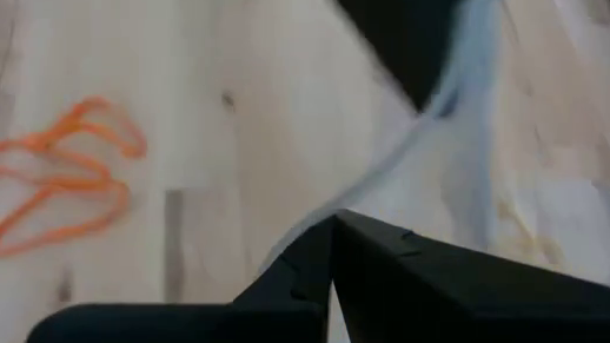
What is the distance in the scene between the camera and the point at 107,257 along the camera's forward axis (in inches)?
8.02

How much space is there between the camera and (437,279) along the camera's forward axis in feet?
0.181

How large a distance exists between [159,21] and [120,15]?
26 millimetres

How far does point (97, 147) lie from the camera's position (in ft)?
0.723

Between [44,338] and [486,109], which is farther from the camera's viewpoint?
[486,109]

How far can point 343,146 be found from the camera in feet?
0.802

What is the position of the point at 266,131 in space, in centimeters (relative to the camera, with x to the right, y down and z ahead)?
(-2.4, -2.5, 24.0)

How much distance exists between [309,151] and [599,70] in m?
0.241

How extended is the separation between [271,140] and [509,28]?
0.210 meters

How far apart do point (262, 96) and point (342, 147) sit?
0.062 metres

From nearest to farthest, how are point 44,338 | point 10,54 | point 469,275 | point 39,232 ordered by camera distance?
point 44,338 < point 469,275 < point 39,232 < point 10,54

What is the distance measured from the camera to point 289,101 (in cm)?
24.9

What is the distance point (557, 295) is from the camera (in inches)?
1.92

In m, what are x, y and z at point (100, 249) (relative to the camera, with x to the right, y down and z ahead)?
(-0.111, 0.042, 0.204)

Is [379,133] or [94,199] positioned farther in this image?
[379,133]

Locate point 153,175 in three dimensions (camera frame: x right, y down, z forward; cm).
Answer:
(-8.9, 0.2, 22.1)

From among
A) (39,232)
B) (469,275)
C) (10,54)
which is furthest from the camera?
(10,54)

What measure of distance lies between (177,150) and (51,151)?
0.072 m

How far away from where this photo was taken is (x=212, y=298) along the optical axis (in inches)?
8.10

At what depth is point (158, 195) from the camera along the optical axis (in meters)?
0.218

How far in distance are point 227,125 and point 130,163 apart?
6.2 centimetres

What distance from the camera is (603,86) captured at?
0.291 metres

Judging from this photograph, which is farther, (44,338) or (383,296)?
(383,296)
